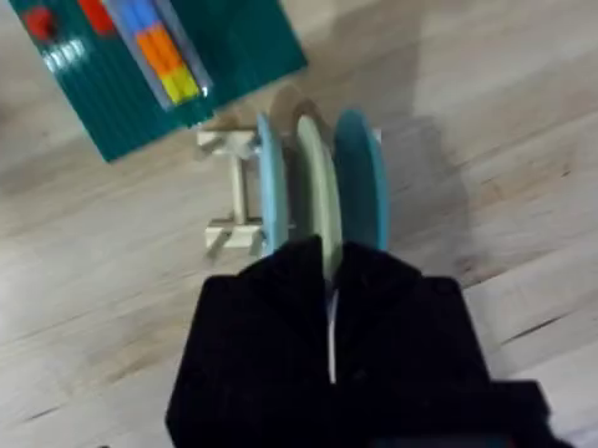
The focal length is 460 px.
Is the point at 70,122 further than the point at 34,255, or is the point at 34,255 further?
the point at 34,255

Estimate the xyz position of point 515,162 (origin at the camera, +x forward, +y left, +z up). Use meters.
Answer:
(0.331, -0.162, 0.046)

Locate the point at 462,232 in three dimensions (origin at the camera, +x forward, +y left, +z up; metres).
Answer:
(0.345, -0.127, -0.006)

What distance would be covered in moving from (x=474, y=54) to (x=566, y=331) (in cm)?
23.8

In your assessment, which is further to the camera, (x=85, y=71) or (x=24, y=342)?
(x=24, y=342)

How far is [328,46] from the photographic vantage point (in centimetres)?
31.3

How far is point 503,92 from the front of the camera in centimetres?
31.9

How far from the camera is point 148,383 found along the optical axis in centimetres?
38.1

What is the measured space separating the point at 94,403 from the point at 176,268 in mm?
139

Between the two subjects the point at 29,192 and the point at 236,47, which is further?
the point at 29,192

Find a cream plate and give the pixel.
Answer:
(312, 154)

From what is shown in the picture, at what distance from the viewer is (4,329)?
0.369 metres

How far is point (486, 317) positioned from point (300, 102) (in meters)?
0.226

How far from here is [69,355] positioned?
1.229 ft

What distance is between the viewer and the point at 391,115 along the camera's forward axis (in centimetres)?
32.4

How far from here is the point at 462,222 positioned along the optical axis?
0.343 m

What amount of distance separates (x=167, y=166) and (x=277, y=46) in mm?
115

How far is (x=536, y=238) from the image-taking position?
1.134ft
